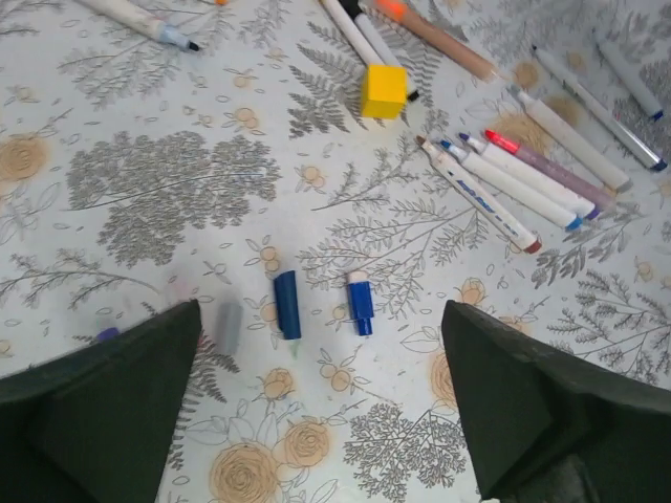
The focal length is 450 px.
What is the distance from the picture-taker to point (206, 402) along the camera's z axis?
10.48 inches

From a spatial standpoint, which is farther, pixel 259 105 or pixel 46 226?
pixel 259 105

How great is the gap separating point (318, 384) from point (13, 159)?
9.28 inches

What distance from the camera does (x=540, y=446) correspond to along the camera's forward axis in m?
0.08

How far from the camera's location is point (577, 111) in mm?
343

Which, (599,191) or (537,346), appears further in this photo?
(599,191)

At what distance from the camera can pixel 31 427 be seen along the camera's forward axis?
0.07 m

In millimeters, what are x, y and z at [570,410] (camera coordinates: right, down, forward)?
(38, 26, 73)

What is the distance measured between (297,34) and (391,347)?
8.92 inches

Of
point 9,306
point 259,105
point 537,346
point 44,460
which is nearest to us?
point 44,460

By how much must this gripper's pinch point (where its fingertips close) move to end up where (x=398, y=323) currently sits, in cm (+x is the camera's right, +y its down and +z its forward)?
(4.7, 2.6, 14.4)

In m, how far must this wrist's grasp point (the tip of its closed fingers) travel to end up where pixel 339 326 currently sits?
0.14

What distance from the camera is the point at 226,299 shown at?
0.28 meters

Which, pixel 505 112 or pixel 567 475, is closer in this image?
pixel 567 475

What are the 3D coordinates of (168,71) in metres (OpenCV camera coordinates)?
(-0.112, -0.121, 0.300)

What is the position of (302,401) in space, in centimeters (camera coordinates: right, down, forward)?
(-2.0, 9.2, 27.5)

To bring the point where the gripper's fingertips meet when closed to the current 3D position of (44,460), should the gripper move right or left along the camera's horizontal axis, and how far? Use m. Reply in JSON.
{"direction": "left", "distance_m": 0.039}

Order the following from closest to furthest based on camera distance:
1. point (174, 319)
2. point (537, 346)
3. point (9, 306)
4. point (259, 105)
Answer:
point (537, 346) → point (174, 319) → point (9, 306) → point (259, 105)

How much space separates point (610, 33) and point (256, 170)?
0.995 ft

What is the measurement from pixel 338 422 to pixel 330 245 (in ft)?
0.36

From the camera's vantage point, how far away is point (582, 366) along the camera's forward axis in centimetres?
9.1

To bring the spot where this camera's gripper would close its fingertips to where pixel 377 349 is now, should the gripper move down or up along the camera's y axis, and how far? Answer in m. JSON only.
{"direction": "down", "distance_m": 0.042}

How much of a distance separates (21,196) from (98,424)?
9.76 inches

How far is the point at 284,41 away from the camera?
1.039ft

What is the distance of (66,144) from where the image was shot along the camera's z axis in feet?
0.92

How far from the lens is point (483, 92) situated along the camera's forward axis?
33.4 centimetres

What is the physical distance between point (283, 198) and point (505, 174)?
15.3 cm
